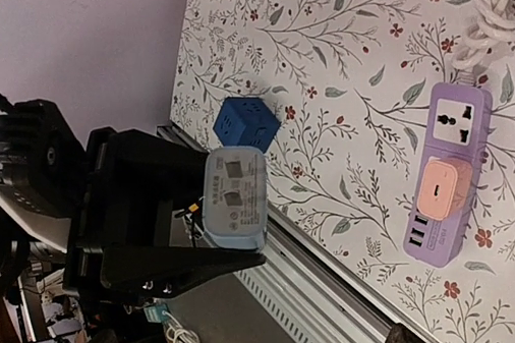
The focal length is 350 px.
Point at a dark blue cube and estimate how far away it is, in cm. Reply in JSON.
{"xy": [247, 123], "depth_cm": 43.1}
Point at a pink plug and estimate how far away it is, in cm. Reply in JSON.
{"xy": [446, 176], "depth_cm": 22.0}
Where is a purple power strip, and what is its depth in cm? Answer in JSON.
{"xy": [460, 108], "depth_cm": 24.1}
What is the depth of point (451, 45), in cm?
26.4
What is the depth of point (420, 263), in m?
0.314
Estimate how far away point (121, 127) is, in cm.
74.1
